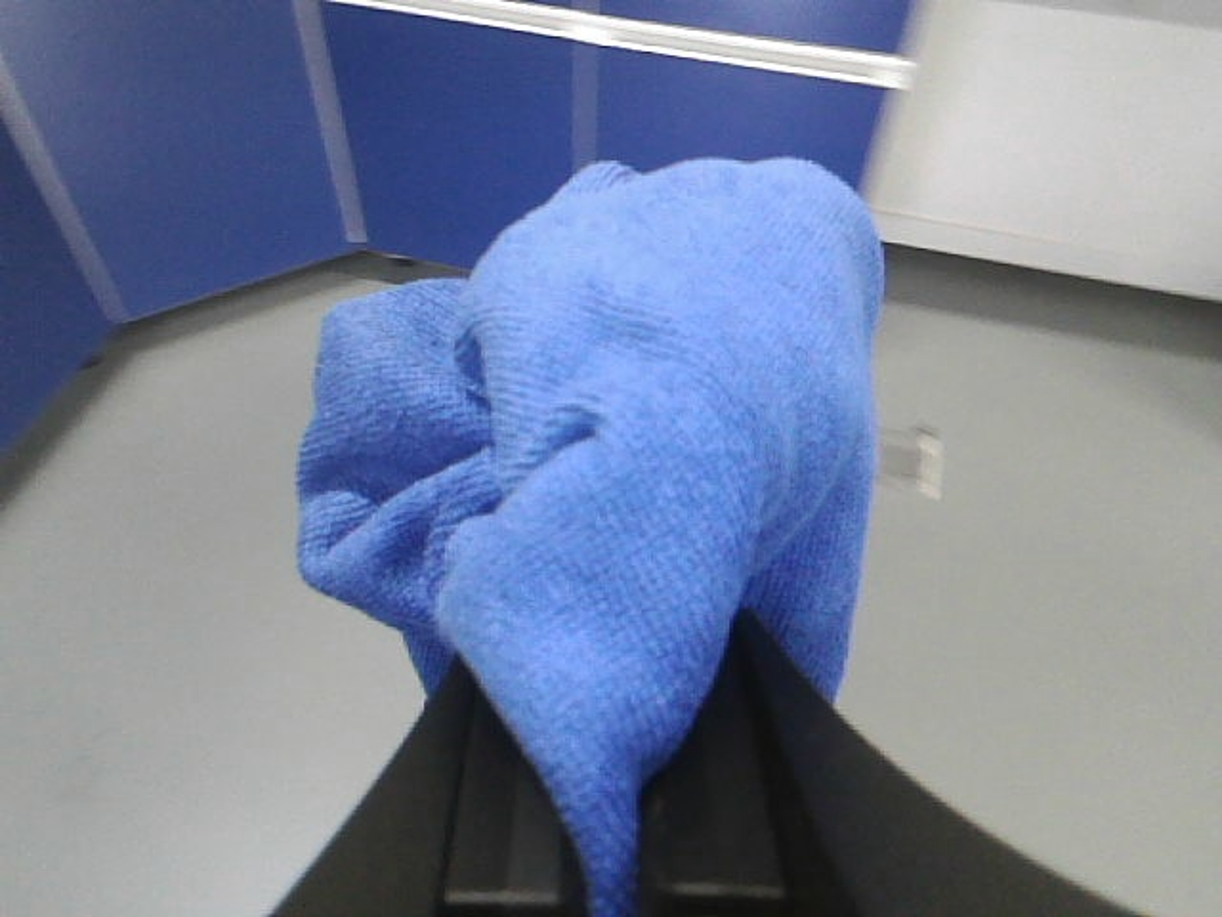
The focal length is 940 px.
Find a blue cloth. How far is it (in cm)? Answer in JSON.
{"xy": [592, 447], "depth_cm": 9.2}
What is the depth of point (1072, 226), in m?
1.635
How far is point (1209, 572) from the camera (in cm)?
132.9
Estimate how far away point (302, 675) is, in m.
1.169
